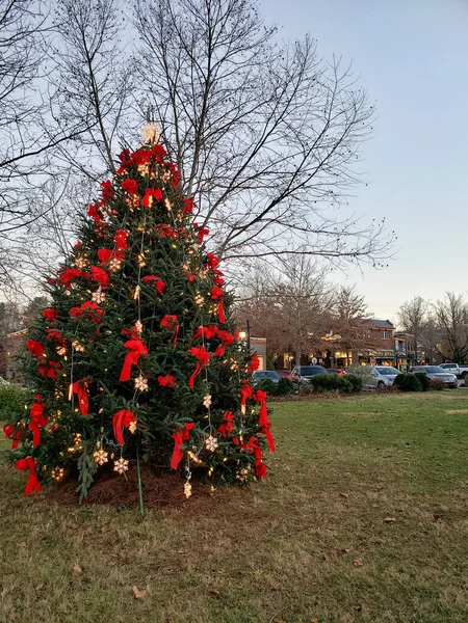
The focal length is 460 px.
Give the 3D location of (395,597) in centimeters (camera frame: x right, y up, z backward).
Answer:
(94, -167, -271)

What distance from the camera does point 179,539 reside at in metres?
3.64

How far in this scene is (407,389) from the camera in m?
21.2

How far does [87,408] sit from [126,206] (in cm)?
219

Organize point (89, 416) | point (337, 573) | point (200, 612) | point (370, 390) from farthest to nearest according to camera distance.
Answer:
point (370, 390), point (89, 416), point (337, 573), point (200, 612)

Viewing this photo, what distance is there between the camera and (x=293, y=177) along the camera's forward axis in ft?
28.8

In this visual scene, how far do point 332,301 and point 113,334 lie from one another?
1311 inches

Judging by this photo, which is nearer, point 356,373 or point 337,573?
point 337,573

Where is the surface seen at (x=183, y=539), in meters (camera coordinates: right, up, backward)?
(-0.40, -1.79, -3.64)

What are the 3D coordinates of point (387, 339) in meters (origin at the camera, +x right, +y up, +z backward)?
(22.00, -3.95, -66.50)

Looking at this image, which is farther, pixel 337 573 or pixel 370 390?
pixel 370 390

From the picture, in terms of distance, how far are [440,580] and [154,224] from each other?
3916mm

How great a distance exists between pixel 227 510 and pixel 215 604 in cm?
170

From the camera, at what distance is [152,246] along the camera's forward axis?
4.93 metres

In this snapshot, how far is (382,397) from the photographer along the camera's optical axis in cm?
1808

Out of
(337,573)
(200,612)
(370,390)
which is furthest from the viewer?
(370,390)

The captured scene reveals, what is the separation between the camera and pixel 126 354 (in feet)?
13.8

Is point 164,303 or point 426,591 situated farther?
point 164,303

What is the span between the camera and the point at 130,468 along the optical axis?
4750 millimetres

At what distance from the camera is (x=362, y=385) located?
67.7 feet

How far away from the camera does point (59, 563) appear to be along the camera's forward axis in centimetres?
319

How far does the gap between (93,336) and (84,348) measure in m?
0.15

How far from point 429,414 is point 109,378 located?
32.3 feet
